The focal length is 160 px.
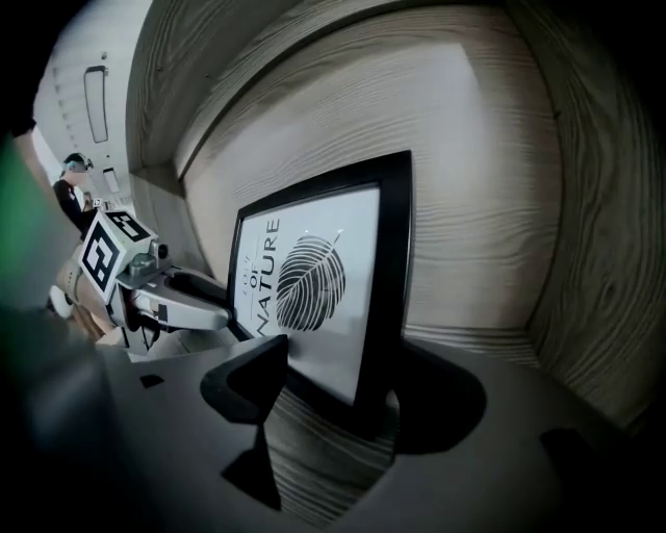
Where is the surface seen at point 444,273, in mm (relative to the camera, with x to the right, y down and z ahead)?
(80, 7, 101)

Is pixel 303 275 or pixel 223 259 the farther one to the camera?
pixel 223 259

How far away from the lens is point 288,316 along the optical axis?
114 millimetres

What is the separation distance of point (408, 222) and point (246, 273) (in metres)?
0.146

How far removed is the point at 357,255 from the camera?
91mm

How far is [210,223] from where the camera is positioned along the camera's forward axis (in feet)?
0.890

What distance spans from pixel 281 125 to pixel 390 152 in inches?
4.61

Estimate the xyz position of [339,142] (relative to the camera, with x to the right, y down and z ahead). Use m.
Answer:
(0.003, -0.098, 0.108)

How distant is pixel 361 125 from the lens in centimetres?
9.5

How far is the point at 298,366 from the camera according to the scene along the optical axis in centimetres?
10.5

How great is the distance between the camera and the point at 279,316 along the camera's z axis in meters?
0.119

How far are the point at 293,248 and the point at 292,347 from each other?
7.5 cm

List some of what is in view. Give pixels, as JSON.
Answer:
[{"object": "wooden shelf", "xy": [323, 458]}]

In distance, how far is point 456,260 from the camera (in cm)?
9.5

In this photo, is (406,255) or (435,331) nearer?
(406,255)

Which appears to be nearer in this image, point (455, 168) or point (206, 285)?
point (455, 168)

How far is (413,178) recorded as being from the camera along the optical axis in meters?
0.074

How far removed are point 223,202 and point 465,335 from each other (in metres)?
0.361
